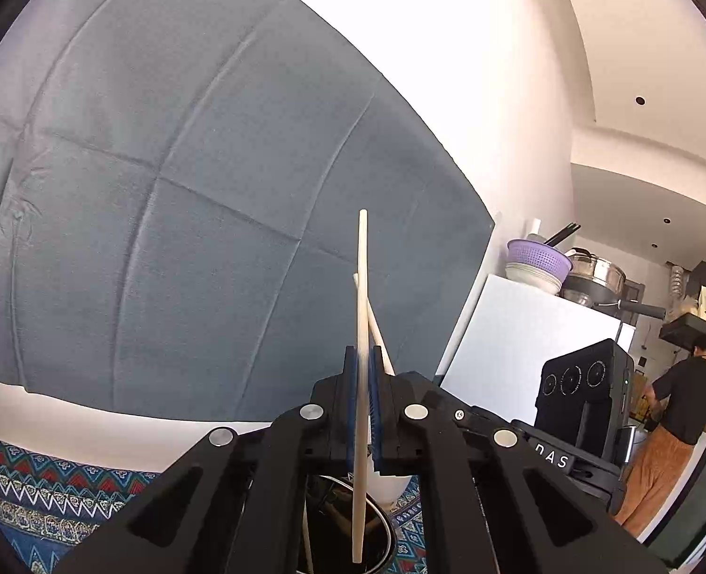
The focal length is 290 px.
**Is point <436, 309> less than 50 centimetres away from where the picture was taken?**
no

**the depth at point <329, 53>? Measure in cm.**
Point <329, 53> is at a depth of 31.0 centimetres.

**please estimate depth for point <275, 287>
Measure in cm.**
Relative to the camera, point <275, 287> sits at a depth of 38.5 centimetres.

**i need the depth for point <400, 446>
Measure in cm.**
In camera coordinates, point <400, 446> has a depth of 6.9 centimetres.

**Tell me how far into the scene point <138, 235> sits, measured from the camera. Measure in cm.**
The z-distance from the camera to point <138, 235> is 24.5 centimetres.

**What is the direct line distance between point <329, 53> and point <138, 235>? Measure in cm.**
A straight line from point <329, 53> to point <138, 235> would be 34.2 centimetres long.

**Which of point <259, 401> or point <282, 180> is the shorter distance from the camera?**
Checking point <259, 401> against point <282, 180>, the one with less depth is point <282, 180>.

